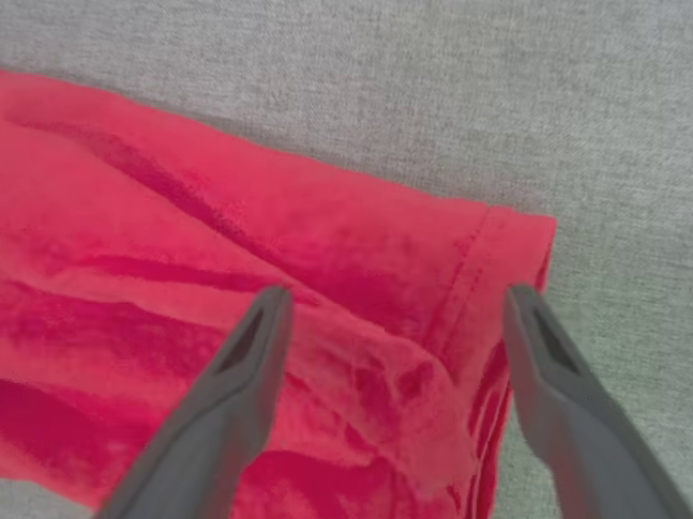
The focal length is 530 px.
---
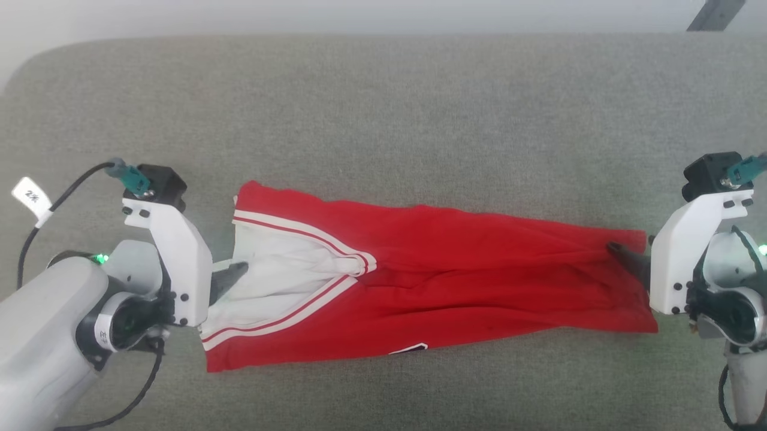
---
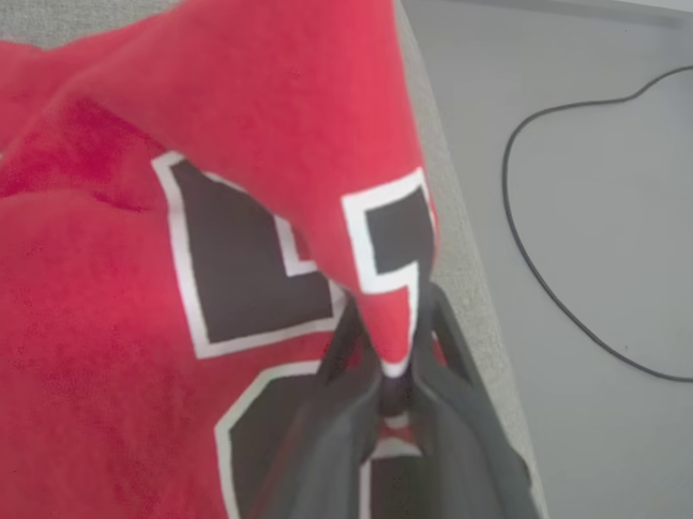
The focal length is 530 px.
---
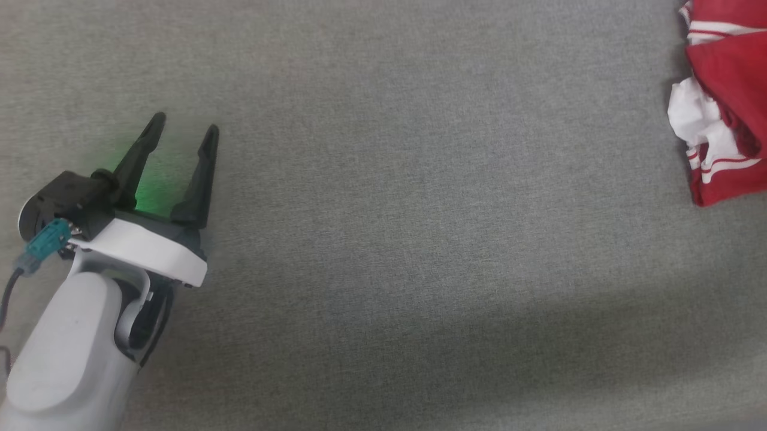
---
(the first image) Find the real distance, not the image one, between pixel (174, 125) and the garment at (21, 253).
~5.3 centimeters
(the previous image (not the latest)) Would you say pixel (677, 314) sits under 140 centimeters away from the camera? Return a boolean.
true
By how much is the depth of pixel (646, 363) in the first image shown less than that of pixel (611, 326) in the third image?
53.0 centimeters
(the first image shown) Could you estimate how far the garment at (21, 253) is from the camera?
~14.8 centimeters
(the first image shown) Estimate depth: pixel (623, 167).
~14.2 centimeters
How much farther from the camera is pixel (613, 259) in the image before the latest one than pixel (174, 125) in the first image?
55.0 centimeters
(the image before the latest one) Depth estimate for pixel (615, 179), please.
~73.6 centimeters
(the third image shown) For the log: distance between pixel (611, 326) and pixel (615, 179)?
~21.9 centimeters
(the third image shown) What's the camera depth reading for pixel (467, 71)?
~71.5 centimeters
